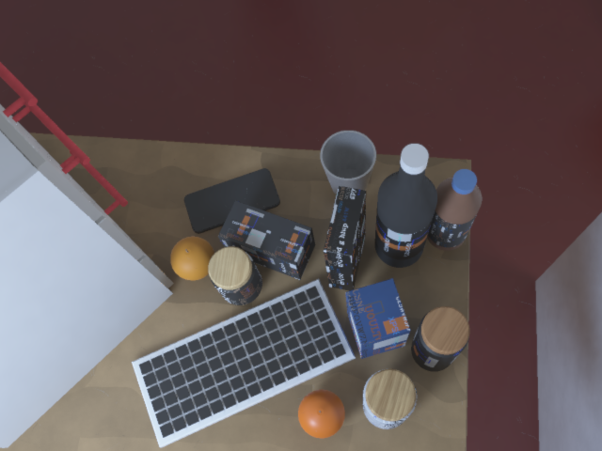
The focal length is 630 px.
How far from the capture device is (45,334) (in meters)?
0.777

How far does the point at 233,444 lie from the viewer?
88.9 cm

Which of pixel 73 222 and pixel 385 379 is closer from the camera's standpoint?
pixel 73 222

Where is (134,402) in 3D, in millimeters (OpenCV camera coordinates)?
(-242, 258, 923)

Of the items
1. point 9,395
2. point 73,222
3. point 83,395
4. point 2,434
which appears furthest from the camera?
point 83,395

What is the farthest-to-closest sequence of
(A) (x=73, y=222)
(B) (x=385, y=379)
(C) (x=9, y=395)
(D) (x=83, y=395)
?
(D) (x=83, y=395)
(C) (x=9, y=395)
(B) (x=385, y=379)
(A) (x=73, y=222)

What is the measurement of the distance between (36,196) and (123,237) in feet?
0.613

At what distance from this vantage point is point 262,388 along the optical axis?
2.940 feet

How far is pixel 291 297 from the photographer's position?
3.083ft

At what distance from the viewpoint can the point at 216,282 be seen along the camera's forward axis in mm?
872

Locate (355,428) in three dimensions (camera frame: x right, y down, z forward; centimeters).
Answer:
(7.6, 28.6, 88.1)

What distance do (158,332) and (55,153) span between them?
1.217 ft

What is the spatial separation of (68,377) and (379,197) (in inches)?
20.08

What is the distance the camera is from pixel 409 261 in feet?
3.071

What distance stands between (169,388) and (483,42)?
57.74 inches

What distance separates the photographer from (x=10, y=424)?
873mm

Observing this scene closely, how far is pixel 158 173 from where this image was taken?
3.455 ft

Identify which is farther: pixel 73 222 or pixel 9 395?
pixel 9 395

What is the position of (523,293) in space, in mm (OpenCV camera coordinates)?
(577, 177, 1613)

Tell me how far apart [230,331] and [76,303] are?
0.768 feet

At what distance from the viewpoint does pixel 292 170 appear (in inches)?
40.69

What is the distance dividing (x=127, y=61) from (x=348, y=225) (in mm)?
1418
